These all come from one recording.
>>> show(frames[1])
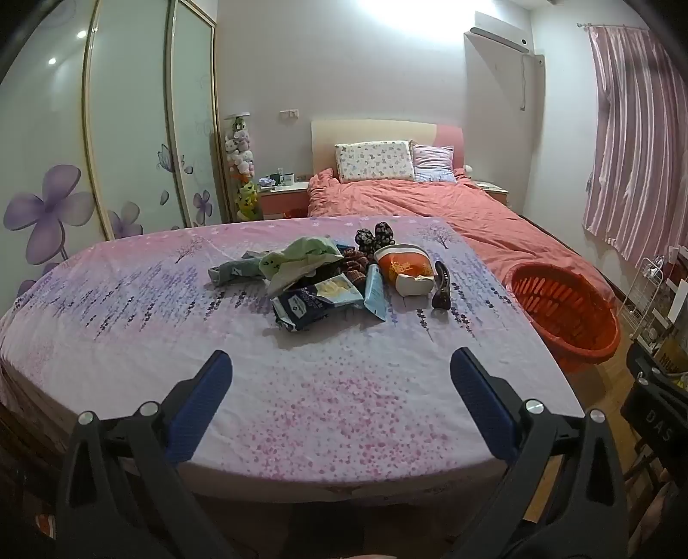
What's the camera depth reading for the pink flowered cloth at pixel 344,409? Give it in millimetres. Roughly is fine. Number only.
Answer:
220
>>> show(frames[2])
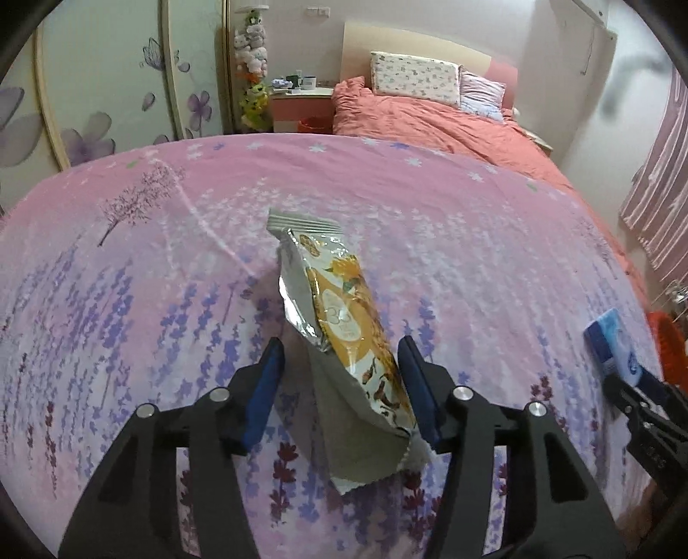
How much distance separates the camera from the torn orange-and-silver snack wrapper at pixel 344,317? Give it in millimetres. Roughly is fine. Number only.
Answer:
103
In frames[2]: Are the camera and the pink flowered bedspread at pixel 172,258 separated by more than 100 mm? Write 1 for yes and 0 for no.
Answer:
1
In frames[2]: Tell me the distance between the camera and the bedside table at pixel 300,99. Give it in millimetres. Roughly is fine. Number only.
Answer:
1402
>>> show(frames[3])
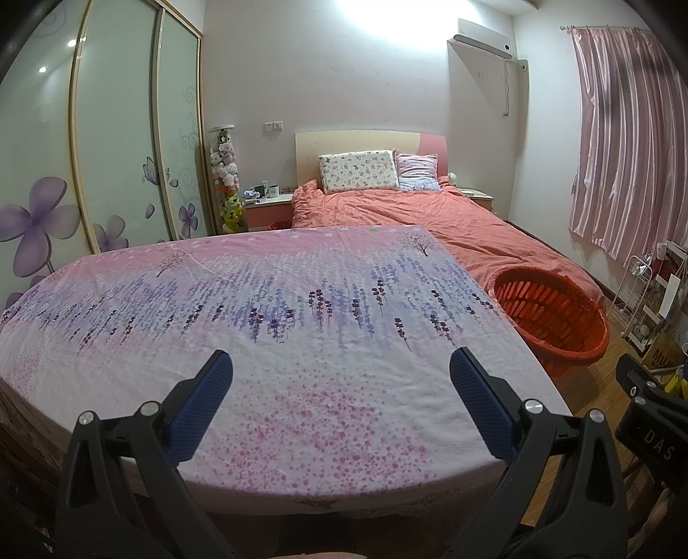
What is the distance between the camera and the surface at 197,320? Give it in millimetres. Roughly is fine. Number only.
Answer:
327
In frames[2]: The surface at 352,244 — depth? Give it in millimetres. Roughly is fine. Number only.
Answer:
178
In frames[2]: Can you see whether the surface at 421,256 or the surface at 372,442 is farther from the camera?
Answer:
surface at 421,256
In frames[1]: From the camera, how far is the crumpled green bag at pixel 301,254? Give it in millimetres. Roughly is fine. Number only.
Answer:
341
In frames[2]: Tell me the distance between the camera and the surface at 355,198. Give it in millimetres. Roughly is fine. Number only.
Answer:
211
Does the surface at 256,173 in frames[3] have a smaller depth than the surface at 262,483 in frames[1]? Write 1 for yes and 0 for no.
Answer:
0
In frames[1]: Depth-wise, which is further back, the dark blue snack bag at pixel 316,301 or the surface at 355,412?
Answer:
dark blue snack bag at pixel 316,301
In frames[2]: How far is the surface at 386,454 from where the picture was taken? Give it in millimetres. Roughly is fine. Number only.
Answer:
91
